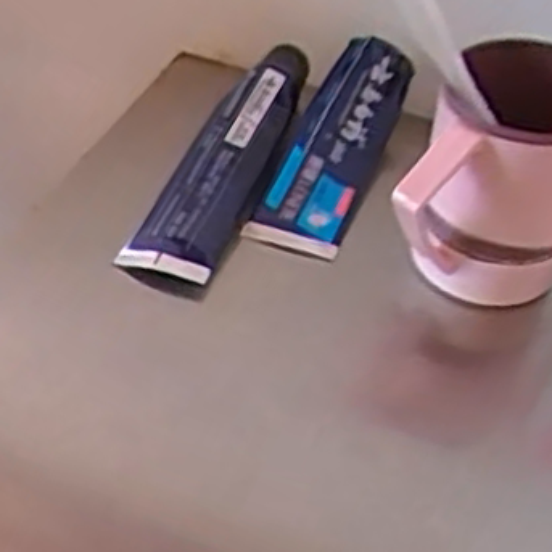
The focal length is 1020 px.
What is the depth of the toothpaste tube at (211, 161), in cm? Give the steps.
Opposite edges: (303, 52), (156, 275)
Real size ~ 14.8 cm
Apparent size = sqrt((303 - 156)**2 + (275 - 52)**2) = 267 px
Depth = focal length * real size / apparent size = 1020 * 14.8 / 267 = 56.5 cm
